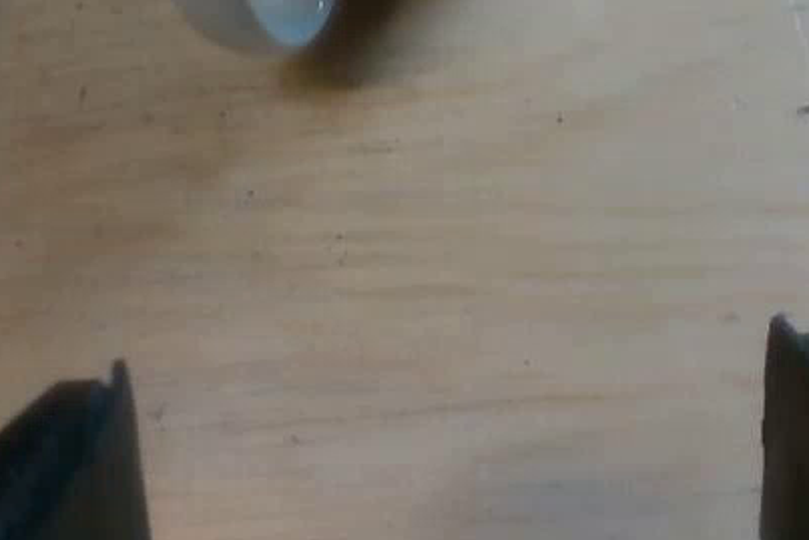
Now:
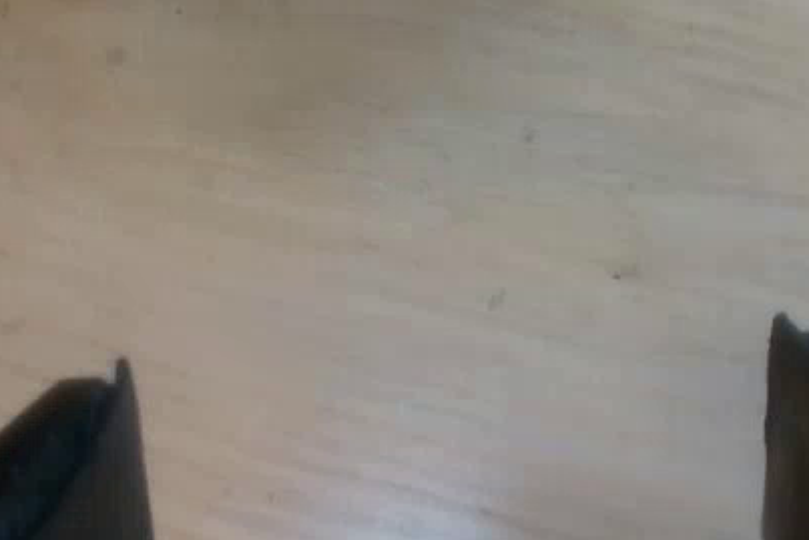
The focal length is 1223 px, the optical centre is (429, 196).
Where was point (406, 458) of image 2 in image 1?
out of view
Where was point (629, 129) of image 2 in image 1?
[284, 373]
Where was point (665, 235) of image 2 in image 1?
[349, 496]
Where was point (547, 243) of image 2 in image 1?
out of view
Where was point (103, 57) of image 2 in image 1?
out of view
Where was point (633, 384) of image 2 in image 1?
out of view
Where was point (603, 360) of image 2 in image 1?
out of view
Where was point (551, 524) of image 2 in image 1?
out of view
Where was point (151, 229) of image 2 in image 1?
out of view
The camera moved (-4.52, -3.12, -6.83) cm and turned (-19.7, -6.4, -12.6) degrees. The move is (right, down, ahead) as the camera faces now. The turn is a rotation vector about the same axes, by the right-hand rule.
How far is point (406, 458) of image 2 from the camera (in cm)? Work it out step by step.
Match in image 1: out of view, so can't triangulate
Estimated depth ≈ 26.6 cm
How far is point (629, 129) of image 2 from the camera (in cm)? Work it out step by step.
Match in image 1: (284, 373)
Lens distortion: small
With the camera's turn undone = (284, 373) rotated by (19.7, 6.4, 12.6) degrees = (432, -70)
Parallax in y = -70 - 129 = -199 px
Pixels from centre = -70 - 196 = -266 px
Depth = (focal length · move down - pixels from centre · move ahead) / parallax = (1223 · (-3.12) - (-266) · (-6.83)) / (-199) = (-3815.76 - 1816.78) / (-199) = -5632.54 / (-199) = 28.3 cm
